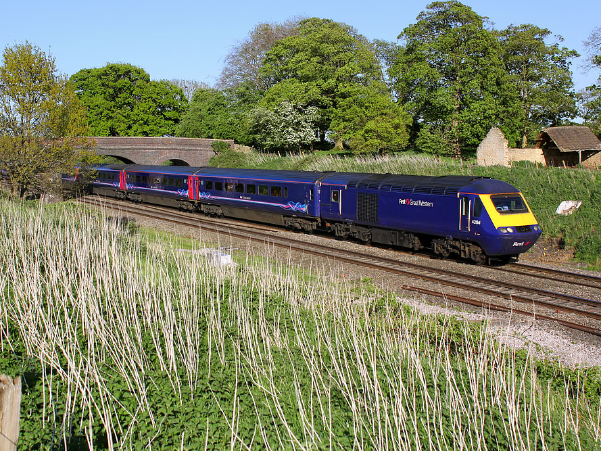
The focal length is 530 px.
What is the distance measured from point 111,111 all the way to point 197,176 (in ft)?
131

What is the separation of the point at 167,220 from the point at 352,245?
392 inches

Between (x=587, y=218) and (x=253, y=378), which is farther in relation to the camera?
(x=587, y=218)

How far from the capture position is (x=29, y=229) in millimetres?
12313

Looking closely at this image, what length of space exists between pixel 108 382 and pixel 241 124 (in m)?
51.3

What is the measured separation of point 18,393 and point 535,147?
1789 inches

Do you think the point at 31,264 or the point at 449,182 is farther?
the point at 449,182

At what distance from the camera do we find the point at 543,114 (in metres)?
48.3

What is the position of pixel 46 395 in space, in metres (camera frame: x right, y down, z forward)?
(-3.23, 2.16, 6.51)

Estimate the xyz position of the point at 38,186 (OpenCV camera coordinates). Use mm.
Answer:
(-12426, -1863, 24101)

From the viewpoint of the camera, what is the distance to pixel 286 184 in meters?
23.2

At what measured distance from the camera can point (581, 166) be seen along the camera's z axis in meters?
26.0

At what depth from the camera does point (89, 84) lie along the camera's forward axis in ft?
206

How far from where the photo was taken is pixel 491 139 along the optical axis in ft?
136

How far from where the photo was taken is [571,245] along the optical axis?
66.8 ft

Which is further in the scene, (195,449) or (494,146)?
(494,146)

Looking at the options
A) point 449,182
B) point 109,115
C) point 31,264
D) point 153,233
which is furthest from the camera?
point 109,115

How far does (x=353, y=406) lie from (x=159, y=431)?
211 centimetres

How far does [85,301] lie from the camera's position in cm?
860

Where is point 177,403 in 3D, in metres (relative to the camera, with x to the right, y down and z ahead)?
(-1.50, 2.17, 6.36)

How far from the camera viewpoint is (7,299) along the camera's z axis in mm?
9082

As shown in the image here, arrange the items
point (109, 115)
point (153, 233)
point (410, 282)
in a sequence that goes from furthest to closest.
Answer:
point (109, 115)
point (153, 233)
point (410, 282)

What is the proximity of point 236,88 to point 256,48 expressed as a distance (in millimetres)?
8446
